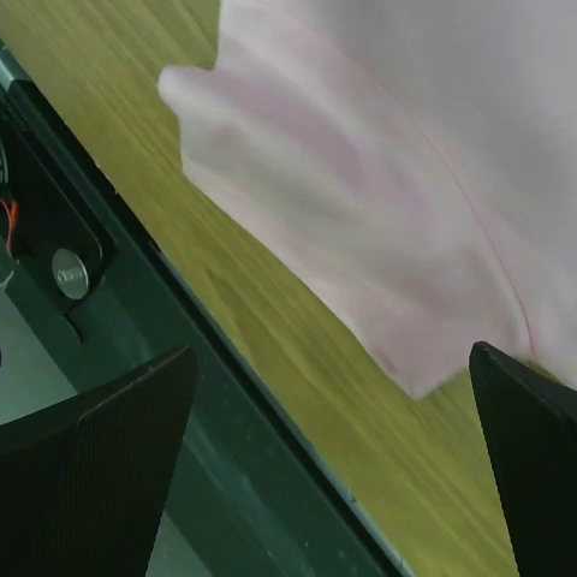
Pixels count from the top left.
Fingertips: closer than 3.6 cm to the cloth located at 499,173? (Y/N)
N.
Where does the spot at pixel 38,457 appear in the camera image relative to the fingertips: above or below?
Below.
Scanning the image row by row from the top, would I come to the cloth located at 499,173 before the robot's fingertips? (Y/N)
Y.
